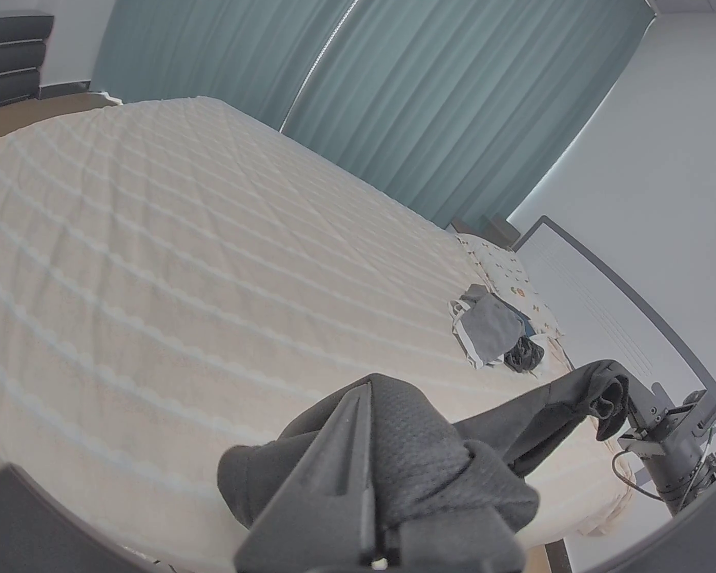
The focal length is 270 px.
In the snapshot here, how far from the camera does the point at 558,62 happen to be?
106.4 cm

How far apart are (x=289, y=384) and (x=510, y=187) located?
1.953 m

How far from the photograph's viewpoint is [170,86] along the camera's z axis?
1.252 meters

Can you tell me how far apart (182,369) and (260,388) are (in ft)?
0.330

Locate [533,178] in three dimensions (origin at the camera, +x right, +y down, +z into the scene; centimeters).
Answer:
(128.0, -76.9, 159.8)

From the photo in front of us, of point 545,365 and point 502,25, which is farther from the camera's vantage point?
point 502,25

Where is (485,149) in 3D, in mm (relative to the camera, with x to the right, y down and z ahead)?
(842, -895, 1502)

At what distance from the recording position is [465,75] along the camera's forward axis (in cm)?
121.1

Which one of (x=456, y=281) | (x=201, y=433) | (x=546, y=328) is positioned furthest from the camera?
(x=546, y=328)

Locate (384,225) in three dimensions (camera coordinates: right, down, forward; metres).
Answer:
(0.104, -0.239, 1.019)

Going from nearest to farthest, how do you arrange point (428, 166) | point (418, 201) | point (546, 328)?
point (546, 328), point (428, 166), point (418, 201)

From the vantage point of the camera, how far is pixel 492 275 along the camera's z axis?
3.842 ft

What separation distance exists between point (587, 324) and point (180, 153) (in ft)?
5.454

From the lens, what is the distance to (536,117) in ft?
4.347

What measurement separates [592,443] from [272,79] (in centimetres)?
229.1

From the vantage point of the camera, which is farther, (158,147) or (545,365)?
(545,365)

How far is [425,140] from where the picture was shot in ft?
4.881

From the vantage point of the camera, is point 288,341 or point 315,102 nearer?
point 288,341

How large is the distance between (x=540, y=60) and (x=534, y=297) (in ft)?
4.948

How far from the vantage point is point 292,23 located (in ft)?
3.483

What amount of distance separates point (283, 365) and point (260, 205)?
1.393 ft

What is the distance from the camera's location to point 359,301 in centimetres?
58.1

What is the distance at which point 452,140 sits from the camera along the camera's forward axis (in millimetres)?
1478
